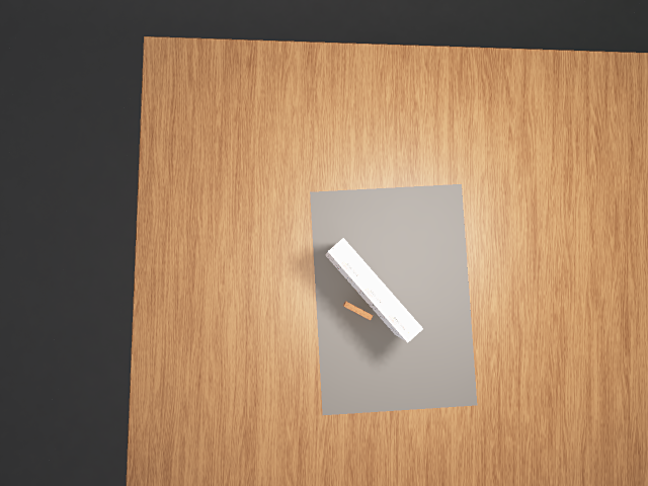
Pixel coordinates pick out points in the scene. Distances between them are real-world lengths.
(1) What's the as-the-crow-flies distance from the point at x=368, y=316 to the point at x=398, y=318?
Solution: 12.1 cm
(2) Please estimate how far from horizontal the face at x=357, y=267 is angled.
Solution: 0 degrees
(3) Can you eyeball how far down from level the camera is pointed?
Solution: 86 degrees
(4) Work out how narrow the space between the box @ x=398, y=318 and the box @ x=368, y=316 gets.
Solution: 0.8 cm
